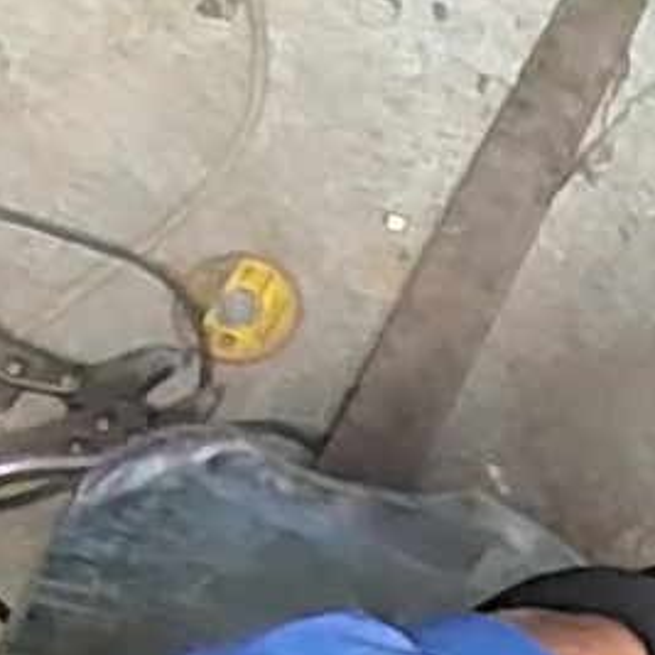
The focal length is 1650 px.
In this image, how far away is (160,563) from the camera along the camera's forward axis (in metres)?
0.537

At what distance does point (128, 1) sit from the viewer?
1031 mm

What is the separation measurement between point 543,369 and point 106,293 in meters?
0.245

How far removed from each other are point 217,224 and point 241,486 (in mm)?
410

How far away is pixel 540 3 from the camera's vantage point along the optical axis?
3.385ft

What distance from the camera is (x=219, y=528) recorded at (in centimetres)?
54.3

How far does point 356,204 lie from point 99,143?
0.517 ft

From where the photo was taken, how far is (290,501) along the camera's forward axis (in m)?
0.551

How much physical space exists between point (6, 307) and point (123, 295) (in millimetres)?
63

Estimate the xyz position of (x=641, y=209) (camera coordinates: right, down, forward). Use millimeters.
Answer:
(184, -69, 955)

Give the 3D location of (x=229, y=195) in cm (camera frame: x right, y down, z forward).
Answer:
(-5.6, -7.6, 95.7)

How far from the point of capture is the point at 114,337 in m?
0.902

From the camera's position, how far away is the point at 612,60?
100.2 centimetres

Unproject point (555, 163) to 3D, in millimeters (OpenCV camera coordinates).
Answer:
(134, -97, 962)

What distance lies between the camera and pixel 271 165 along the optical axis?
0.968 m

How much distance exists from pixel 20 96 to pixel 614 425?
0.404m

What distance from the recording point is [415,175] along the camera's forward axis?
38.02 inches

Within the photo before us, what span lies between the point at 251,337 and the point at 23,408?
12.7cm
